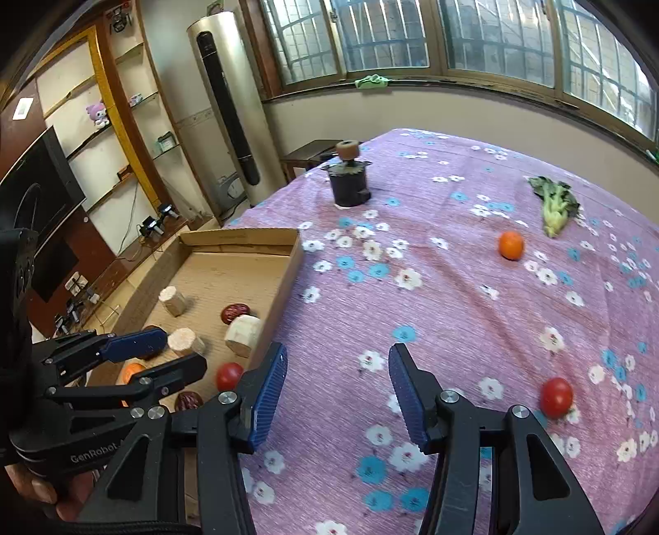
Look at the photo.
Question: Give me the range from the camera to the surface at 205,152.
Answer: About 170.1cm

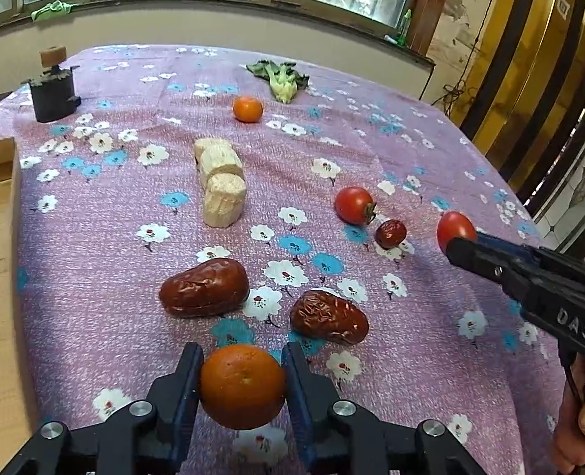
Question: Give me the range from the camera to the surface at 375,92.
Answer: About 60.9cm

